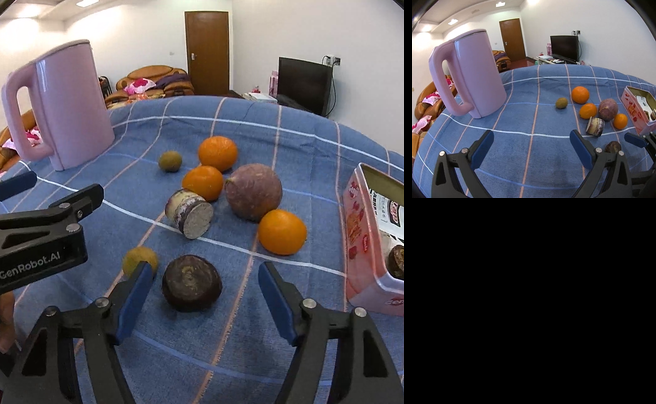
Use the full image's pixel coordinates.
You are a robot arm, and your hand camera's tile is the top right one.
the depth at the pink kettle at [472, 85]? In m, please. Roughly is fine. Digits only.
0.17
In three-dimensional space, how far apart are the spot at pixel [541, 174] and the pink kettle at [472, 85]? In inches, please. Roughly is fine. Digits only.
8
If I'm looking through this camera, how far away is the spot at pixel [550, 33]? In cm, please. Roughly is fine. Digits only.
177
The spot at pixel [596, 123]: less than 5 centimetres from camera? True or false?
False.
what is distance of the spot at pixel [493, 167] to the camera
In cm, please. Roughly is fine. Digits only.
12
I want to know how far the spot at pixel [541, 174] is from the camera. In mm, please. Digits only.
108
